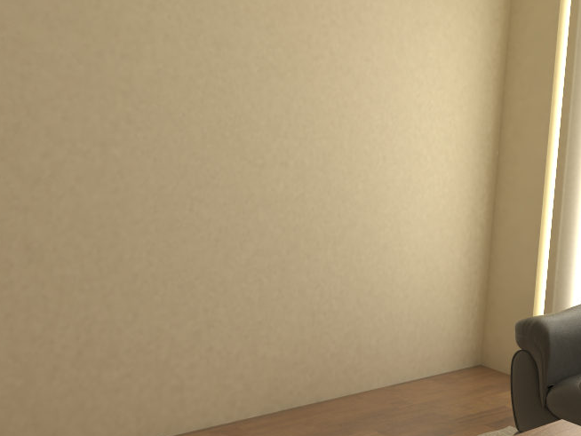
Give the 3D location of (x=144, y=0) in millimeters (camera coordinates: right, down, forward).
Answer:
(-600, -894, 3218)

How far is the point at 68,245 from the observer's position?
3.17 m

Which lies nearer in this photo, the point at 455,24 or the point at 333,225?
the point at 333,225

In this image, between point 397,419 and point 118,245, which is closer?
point 118,245

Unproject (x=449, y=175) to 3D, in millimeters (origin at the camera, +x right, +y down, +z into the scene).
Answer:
(927, -248, 4537)

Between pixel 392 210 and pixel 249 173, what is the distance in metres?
0.98

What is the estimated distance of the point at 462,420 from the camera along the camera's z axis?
157 inches

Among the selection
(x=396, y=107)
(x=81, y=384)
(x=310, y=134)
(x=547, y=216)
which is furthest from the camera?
(x=547, y=216)

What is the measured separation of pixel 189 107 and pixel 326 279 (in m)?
1.19

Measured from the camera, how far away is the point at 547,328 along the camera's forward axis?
3.39 m

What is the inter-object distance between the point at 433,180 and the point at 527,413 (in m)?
1.48

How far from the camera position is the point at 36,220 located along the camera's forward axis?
3080 millimetres

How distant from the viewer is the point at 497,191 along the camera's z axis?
480 cm

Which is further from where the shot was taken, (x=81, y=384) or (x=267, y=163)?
(x=267, y=163)

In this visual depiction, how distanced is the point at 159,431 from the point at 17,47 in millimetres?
1741

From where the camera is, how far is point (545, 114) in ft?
14.8

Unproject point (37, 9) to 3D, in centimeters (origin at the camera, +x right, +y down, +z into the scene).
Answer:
(-95, -78, 296)

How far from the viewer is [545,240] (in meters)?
4.62

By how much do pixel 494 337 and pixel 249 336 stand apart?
1.81 metres

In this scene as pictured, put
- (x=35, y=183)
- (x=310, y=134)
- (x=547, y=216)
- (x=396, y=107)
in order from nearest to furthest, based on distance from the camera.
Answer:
(x=35, y=183) → (x=310, y=134) → (x=396, y=107) → (x=547, y=216)

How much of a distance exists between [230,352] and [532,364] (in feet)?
4.49

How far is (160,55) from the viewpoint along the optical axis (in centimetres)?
330

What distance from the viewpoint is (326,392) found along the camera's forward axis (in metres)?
4.16
